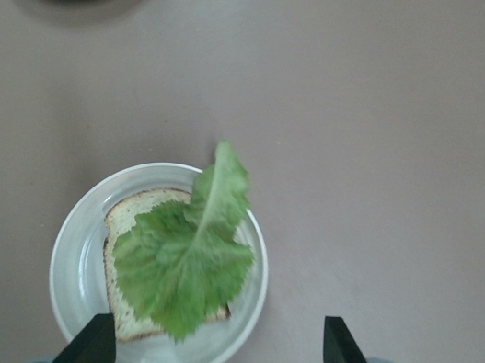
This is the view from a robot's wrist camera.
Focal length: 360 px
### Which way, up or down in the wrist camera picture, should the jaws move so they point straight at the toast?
up

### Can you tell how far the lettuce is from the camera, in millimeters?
323 mm

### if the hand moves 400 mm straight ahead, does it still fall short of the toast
no

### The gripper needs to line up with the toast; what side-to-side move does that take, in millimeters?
left 110 mm

